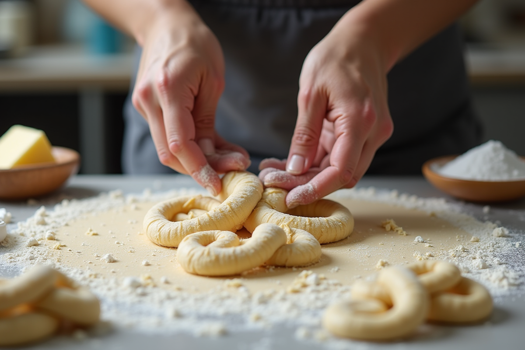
* **camera-to-pretzel-shaped dough at (443, 294) distance:** 19.2 inches
